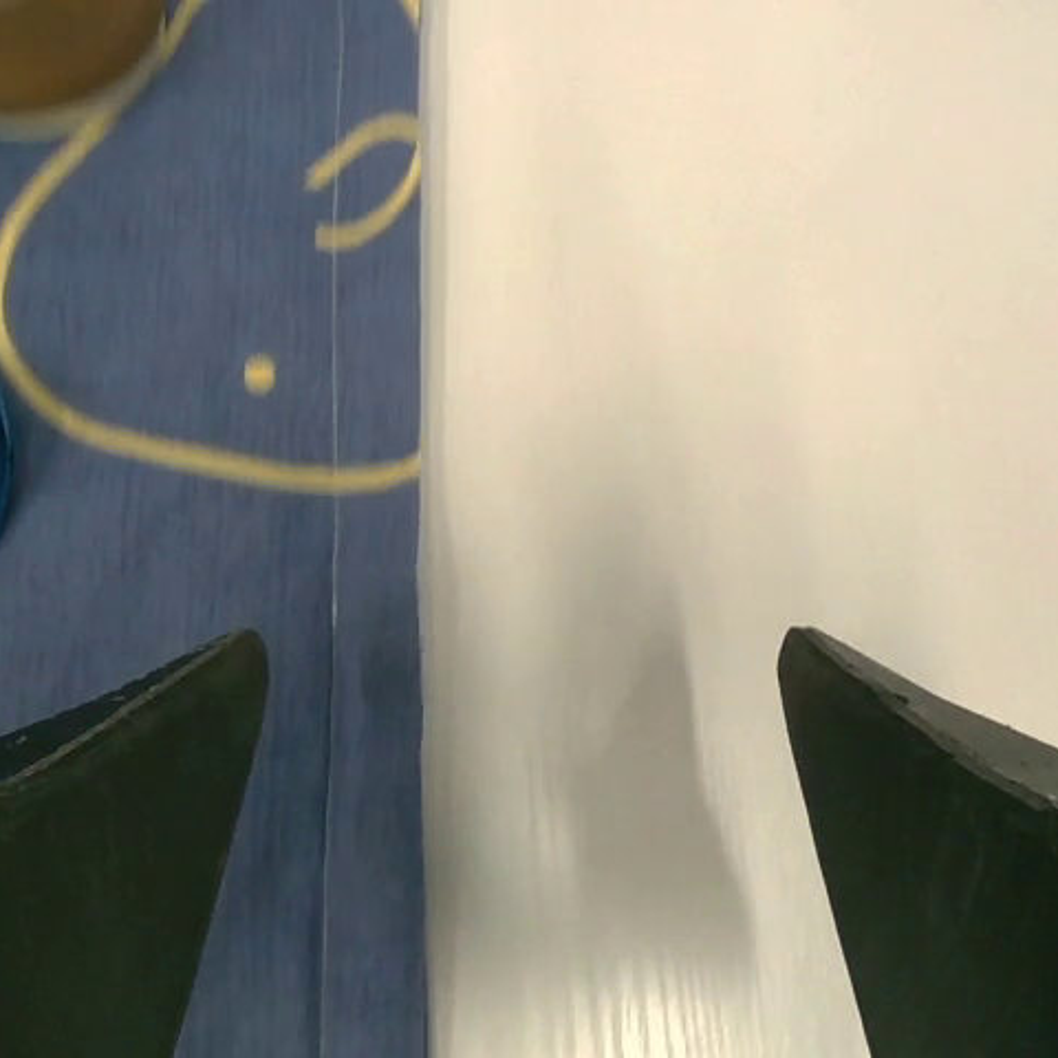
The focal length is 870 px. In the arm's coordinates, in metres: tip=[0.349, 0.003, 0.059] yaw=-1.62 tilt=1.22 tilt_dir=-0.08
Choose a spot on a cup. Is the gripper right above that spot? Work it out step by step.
Cup: pixel (18, 67)
Going straight down, the gripper lands at: (510, 691)
Error right in the picture ≈ -0.114 m
Error up in the picture ≈ 0.131 m
Picture right, in the arm's axes = (cos(yaw), sin(yaw)) = (cos(-1.62), sin(-1.62)) = (-0.049, -0.999)
Picture up, in the arm's axes = (-sin(yaw), cos(yaw)) = (0.999, -0.049)
Move = error right · picture right + error up · picture up = -0.114 · (-0.049, -0.999) + 0.131 · (0.999, -0.049) = (0.136, 0.107) m
New position = tip + move = (0.349, 0.003) + (0.136, 0.107) = (0.485, 0.110) m
Length of the move = √(0.136² + 0.107²) = 0.173 m
Lined up (within 0.02 m)? 0.173 ≥ 0.02, so no
